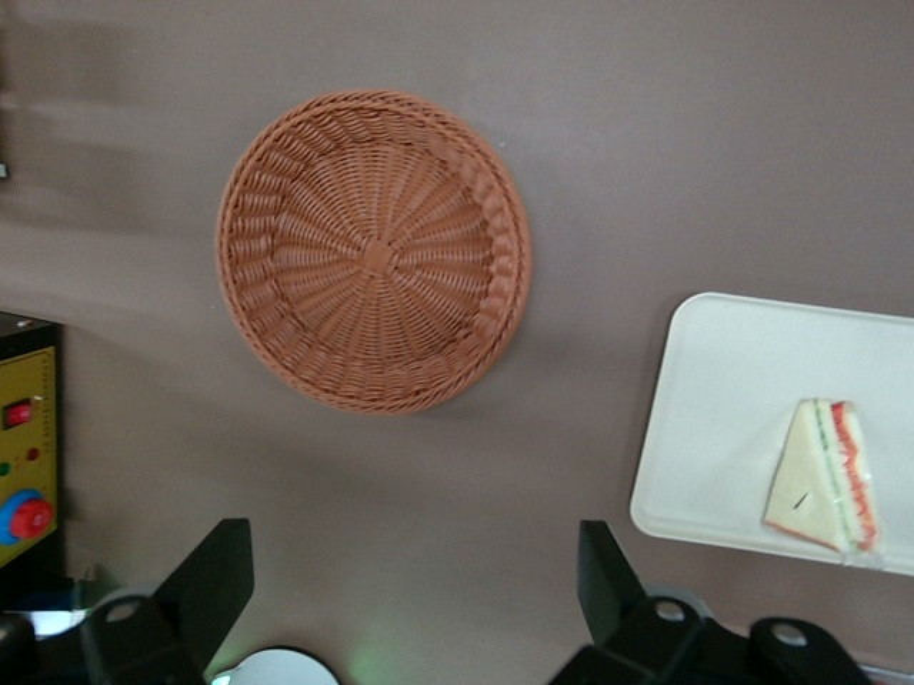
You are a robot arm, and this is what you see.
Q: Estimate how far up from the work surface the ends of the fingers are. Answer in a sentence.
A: The drop is 0.407 m.
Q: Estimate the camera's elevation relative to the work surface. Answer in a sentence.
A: It's 0.551 m up.
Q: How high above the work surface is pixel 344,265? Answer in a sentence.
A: It's 0.017 m up.
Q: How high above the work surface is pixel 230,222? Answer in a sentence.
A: Its height is 0.056 m.
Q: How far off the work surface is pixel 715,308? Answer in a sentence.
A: Its height is 0.000 m.
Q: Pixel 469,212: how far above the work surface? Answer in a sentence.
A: Its height is 0.015 m.
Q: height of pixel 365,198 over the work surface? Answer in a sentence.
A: It's 0.018 m up.
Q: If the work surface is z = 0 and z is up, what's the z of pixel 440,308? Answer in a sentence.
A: It's 0.017 m up.
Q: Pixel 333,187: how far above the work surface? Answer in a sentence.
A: Its height is 0.017 m.
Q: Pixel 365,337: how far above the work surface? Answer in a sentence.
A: Its height is 0.015 m.
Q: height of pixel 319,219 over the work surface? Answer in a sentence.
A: Its height is 0.018 m.
